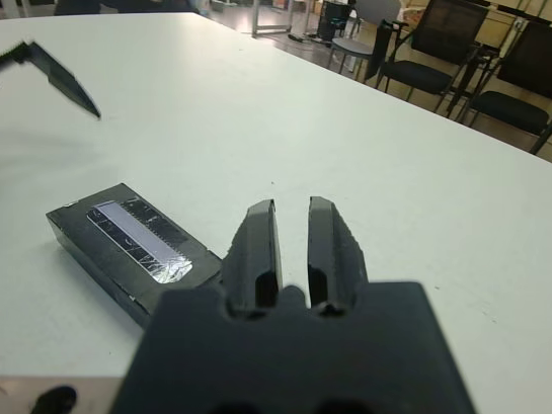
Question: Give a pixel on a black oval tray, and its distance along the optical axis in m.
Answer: No black oval tray in this image.

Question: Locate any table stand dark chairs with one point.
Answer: (440,47)

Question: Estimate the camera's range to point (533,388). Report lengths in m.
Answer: 0.187

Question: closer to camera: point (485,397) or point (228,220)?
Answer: point (485,397)

